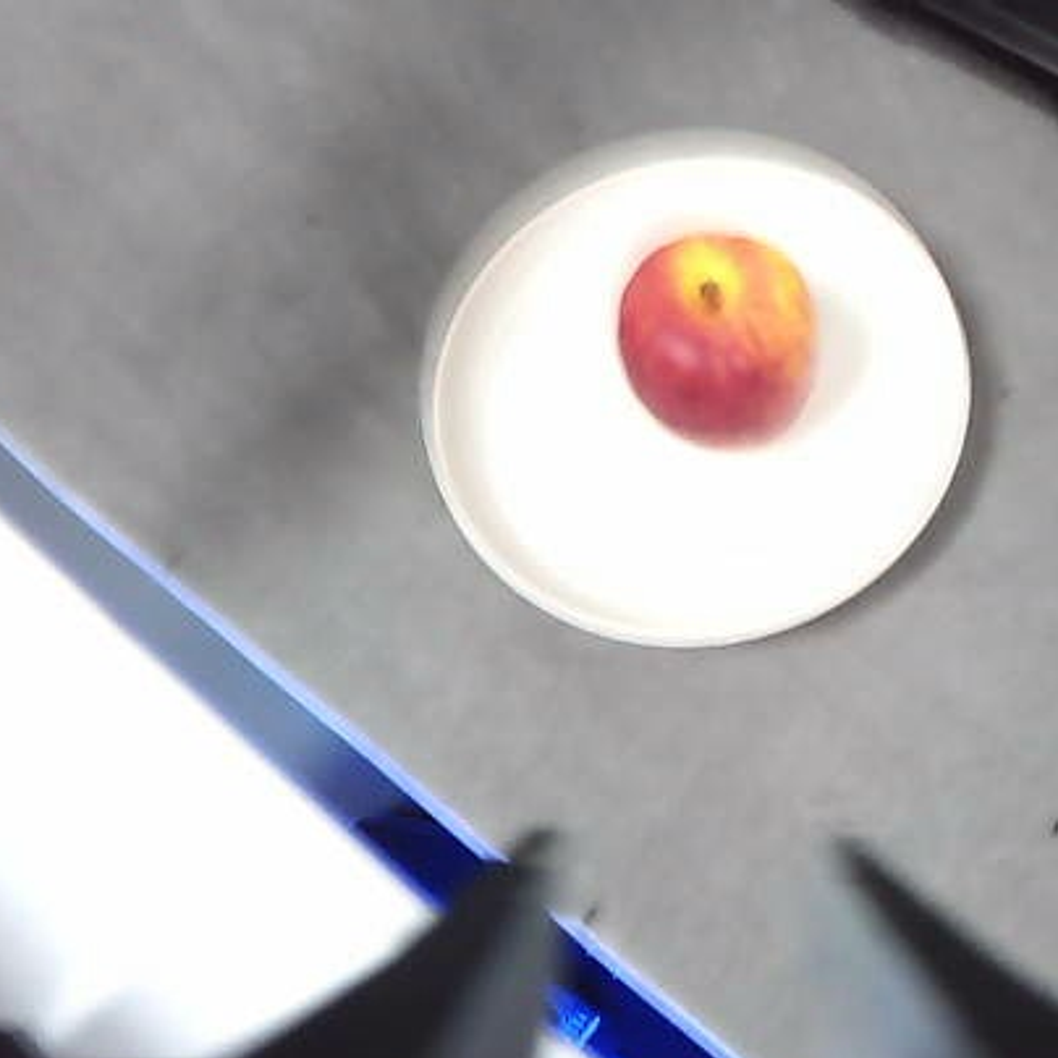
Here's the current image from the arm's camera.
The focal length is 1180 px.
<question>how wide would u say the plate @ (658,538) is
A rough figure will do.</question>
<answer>20 cm</answer>
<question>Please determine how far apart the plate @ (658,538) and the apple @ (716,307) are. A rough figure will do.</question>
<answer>9 cm</answer>
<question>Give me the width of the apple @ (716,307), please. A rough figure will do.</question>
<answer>7 cm</answer>
